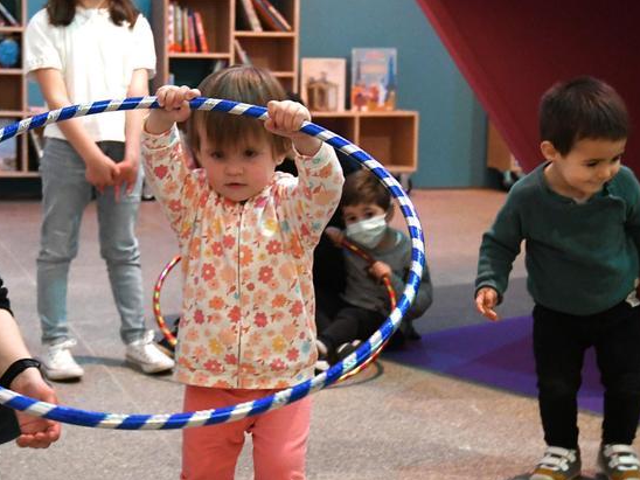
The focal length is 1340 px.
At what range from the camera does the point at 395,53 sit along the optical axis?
28.7 ft

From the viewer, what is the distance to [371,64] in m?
8.67

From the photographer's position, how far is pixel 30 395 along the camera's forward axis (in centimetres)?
211

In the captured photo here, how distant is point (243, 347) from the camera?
7.00ft

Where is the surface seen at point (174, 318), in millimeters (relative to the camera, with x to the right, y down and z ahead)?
(-487, 262, 4474)

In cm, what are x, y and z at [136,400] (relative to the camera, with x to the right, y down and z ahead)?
(-48, 41, 345)

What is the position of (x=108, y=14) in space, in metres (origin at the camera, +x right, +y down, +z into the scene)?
(-0.58, -0.62, 3.69)

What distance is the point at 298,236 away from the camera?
218 centimetres

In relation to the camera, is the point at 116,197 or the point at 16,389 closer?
the point at 16,389

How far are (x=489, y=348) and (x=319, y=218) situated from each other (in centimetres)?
205

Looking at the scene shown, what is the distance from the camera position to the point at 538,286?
9.48 feet

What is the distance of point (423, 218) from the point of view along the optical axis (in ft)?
24.0

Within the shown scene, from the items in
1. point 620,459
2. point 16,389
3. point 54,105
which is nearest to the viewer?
point 16,389

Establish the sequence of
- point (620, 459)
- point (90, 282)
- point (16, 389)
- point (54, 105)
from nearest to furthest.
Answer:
point (16, 389), point (620, 459), point (54, 105), point (90, 282)

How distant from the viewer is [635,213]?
286 cm

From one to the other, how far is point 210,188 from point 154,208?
18.1 ft

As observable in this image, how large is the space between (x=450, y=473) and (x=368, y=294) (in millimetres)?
1184

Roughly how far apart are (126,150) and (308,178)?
5.41 ft

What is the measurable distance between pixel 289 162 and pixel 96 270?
1470 millimetres

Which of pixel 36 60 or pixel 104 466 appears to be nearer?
pixel 104 466

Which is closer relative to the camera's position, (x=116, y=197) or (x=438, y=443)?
(x=438, y=443)

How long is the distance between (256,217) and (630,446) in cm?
113

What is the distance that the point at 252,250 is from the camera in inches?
85.2
